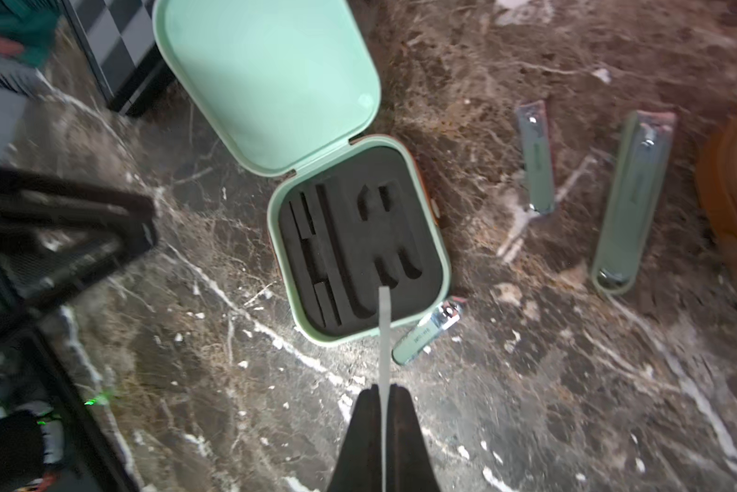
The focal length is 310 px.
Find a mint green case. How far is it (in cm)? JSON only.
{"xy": [264, 59], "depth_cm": 18.5}
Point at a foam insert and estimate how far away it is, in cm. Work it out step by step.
Position in the image: (351, 249)
Opposite edges: (334, 165), (377, 301)
Apparent size = sqrt((377 - 334)^2 + (301 - 165)^2) = 143 px
Physical size ≈ 8.6 cm
Distance = focal length * physical size / apparent size = 310 * 8.6 / 143 = 18.6 cm
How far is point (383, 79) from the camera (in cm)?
21.1
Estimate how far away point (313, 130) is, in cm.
19.7
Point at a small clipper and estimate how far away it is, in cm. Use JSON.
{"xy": [535, 157], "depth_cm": 17.3}
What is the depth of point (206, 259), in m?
0.258
